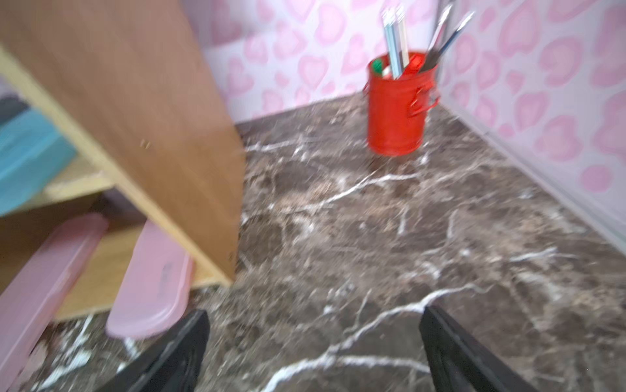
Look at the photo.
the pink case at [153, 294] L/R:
left
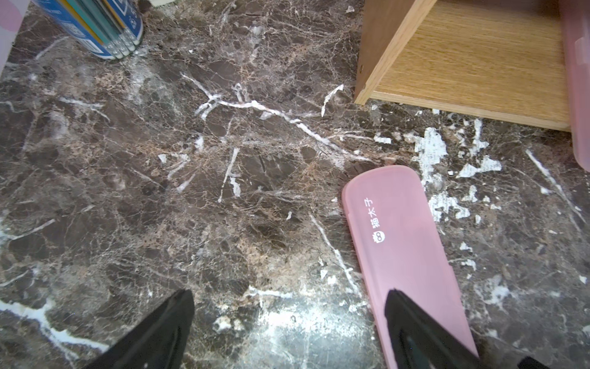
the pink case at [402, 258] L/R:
right
